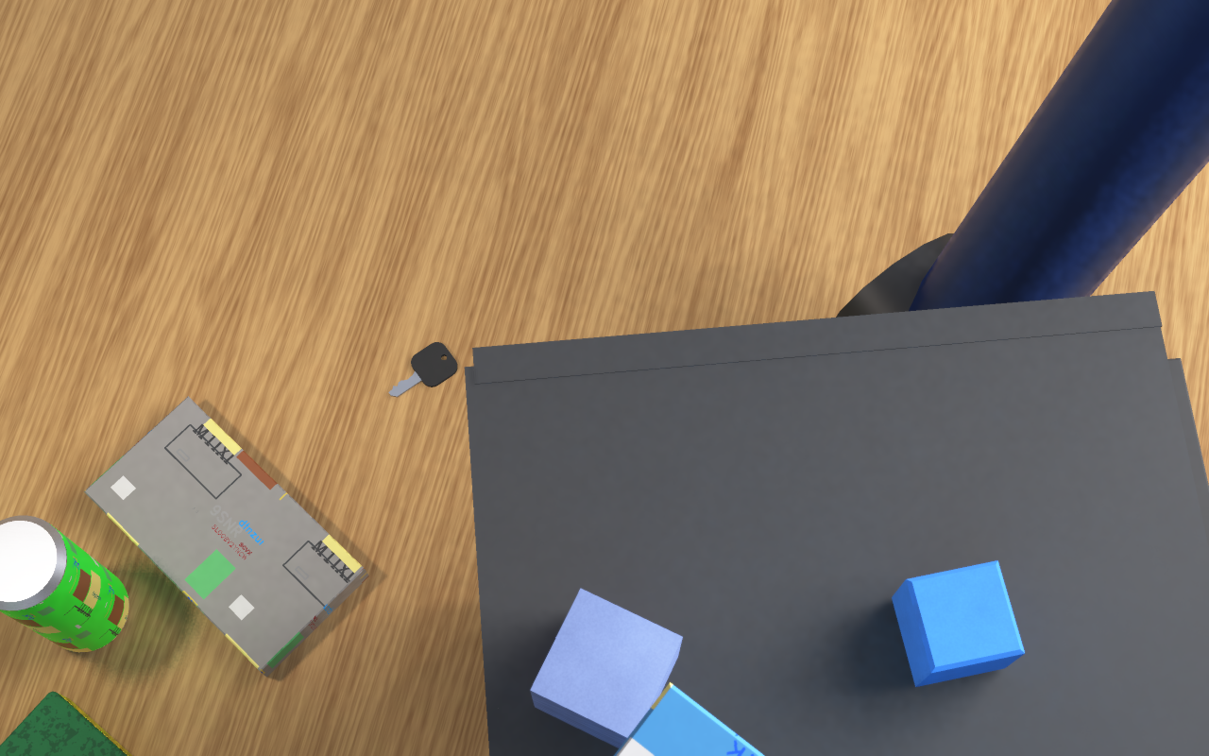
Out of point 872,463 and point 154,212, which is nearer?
point 872,463

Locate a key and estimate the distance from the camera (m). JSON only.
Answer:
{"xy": [428, 369], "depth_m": 1.068}

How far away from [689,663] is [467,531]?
47.2 cm

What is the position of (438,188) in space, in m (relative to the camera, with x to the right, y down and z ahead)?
(-0.112, -0.128, 1.115)

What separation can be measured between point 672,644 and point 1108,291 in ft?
2.121

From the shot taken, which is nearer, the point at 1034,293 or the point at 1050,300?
the point at 1050,300

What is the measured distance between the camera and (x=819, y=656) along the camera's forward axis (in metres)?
0.578

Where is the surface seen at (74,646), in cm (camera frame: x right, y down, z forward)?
(-31.8, 16.1, 98.7)

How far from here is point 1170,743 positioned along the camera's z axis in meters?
0.568

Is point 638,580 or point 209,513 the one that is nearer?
point 638,580

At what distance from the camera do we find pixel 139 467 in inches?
40.42

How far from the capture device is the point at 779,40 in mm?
1154

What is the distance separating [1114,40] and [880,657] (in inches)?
10.86

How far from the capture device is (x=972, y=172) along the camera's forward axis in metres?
1.119

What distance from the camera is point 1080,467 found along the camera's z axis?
0.602 m

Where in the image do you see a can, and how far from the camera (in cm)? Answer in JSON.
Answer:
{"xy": [58, 587], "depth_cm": 89.3}

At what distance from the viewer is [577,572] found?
1.931ft

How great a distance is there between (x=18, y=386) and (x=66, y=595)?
213 mm

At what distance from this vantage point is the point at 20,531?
89.7cm
